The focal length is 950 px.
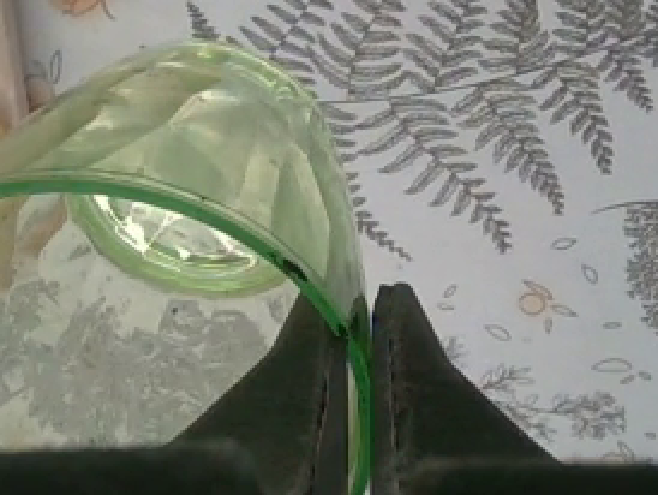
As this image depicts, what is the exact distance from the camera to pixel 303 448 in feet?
0.27

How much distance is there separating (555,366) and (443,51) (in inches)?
4.09

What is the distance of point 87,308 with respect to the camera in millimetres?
174

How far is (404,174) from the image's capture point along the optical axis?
27.1cm

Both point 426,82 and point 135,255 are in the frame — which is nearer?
point 135,255

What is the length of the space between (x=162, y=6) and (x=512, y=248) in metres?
0.12

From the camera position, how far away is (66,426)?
0.16 metres

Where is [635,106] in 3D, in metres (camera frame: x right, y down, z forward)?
(0.083, -0.038, 0.251)

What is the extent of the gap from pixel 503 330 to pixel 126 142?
0.581 feet

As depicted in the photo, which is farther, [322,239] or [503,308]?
[503,308]

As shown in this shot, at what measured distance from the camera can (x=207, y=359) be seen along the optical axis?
0.18 m

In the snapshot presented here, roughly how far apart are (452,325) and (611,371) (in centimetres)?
5.0

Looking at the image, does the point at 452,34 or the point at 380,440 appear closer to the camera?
the point at 380,440

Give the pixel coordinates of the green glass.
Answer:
[87, 303]

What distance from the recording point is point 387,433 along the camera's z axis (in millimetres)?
87

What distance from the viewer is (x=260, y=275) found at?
182mm

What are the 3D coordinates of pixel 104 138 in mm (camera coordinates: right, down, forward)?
(-32, -16, 137)

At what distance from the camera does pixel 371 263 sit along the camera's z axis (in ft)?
0.94
